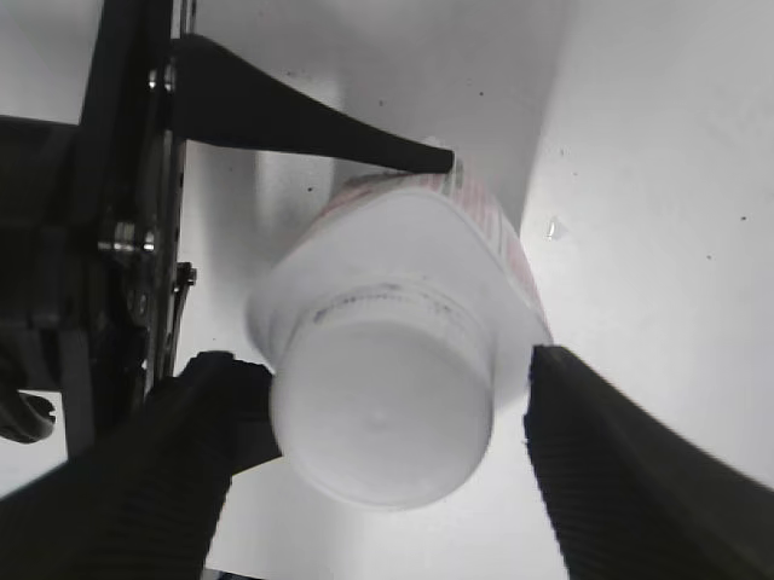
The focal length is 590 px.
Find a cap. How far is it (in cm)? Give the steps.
Pixel: (381, 417)
Endpoints: (382, 284), (382, 506)
Apparent size = 506 − 284 = 222 px
True size ≈ 4.2 cm
Depth = focal length × true size / apparent size = 590 × 4.2 / 222 = 11.2 cm
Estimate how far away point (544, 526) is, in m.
0.26
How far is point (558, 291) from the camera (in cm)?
21.6
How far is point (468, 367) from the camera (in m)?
0.10
